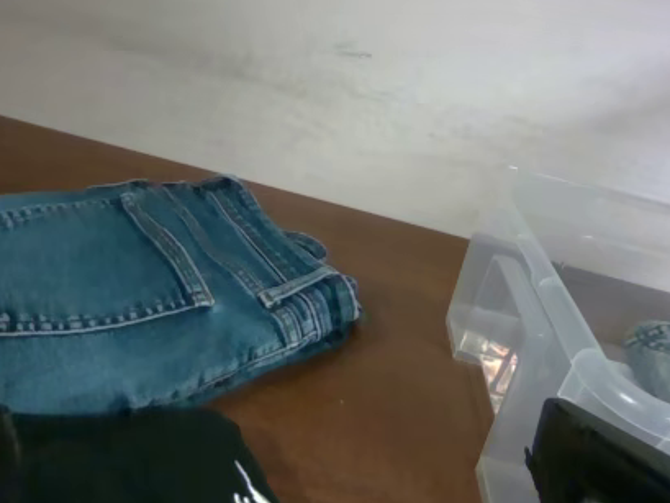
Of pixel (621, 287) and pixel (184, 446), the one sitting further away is pixel (621, 287).
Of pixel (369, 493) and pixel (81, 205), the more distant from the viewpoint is pixel (81, 205).
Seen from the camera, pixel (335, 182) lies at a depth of 63 centimetres.
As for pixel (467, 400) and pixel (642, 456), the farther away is pixel (467, 400).
